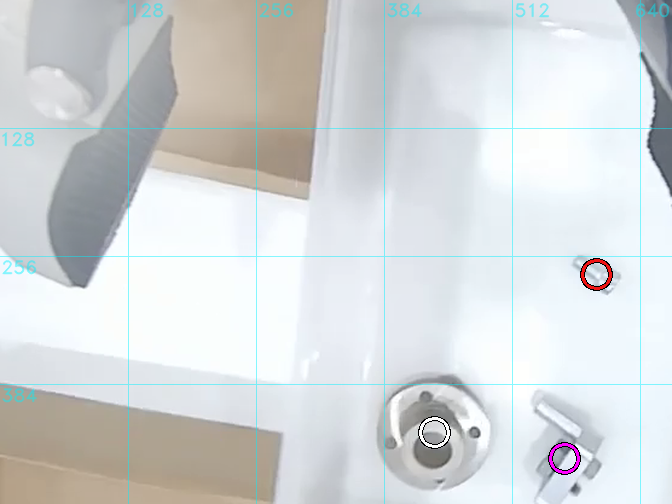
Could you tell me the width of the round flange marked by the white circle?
~5.7 centimeters
